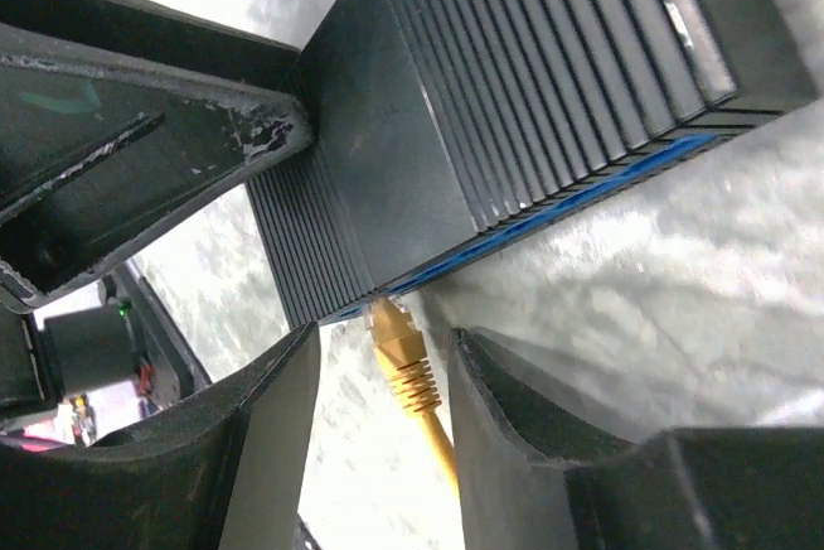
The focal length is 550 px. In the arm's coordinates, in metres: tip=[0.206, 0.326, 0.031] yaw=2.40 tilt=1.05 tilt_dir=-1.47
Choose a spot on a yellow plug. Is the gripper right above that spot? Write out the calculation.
Yellow plug: at (397, 337)
Where the gripper would land: (380, 340)
Error right in the picture ≈ 0.007 m
Error up in the picture ≈ 0.003 m
Picture right, in the arm's axes = (cos(yaw), sin(yaw)) = (cos(2.40), sin(2.40)) = (-0.737, 0.675)
Picture up, in the arm's axes = (-sin(yaw), cos(yaw)) = (-0.675, -0.737)
Move = error right × picture right + error up × picture up = 0.007 × (-0.737, 0.675) + 0.003 × (-0.675, -0.737) = (-0.007, 0.003) m
Target = tip + move = (0.206, 0.326) + (-0.007, 0.003) = (0.199, 0.329) m
Distance to move = √((-0.007)² + 0.003²) = 0.008 m
Lined up (within 0.02 m)? 0.008 < 0.02, so yes
